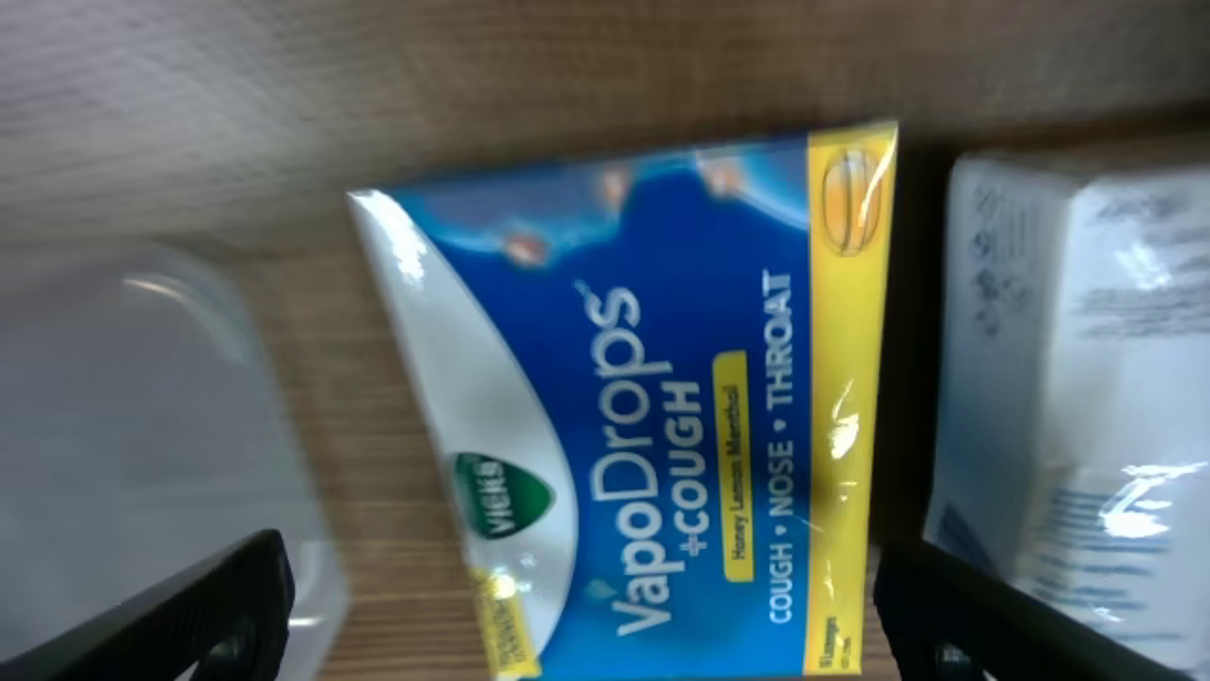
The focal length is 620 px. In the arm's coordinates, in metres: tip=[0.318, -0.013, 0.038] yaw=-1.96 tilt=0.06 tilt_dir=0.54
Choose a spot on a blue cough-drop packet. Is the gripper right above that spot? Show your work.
Blue cough-drop packet: pixel (643, 417)
Where the gripper would land: (604, 489)
Gap right in the image ≈ 0.007 m
Gap up in the image ≈ 0.015 m
Image right, in the arm's axes = (cos(yaw), sin(yaw)) = (cos(-1.96), sin(-1.96)) = (-0.379, -0.925)
Image up, in the arm's axes = (-sin(yaw), cos(yaw)) = (0.925, -0.379)
Move = gap right * image right + gap up * image up = 0.007 * (-0.379, -0.925) + 0.015 * (0.925, -0.379) = (0.011, -0.012) m
Goal = tip + move = (0.318, -0.013) + (0.011, -0.012) = (0.329, -0.025) m
Distance to move = sqrt(0.011^2 + (-0.012)^2) = 0.016 m
Lined up (within 0.02 m)? 0.016 < 0.02, so yes
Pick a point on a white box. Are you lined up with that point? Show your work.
White box: pixel (1078, 379)
Where the gripper would land: (604, 489)
Gap right in the image ≈ 0.073 m
Gap up in the image ≈ 0.028 m
Image right, in the arm's axes = (cos(yaw), sin(yaw)) = (cos(-1.96), sin(-1.96)) = (-0.379, -0.925)
Image up, in the arm's axes = (-sin(yaw), cos(yaw)) = (0.925, -0.379)
Move = gap right * image right + gap up * image up = 0.073 * (-0.379, -0.925) + 0.028 * (0.925, -0.379) = (-0.002, -0.078) m
Goal = tip + move = (0.318, -0.013) + (-0.002, -0.078) = (0.316, -0.091) m
Distance to move = sqrt((-0.002)^2 + (-0.078)^2) = 0.078 m
Lined up (within 0.02 m)? 0.078 >= 0.02, so no
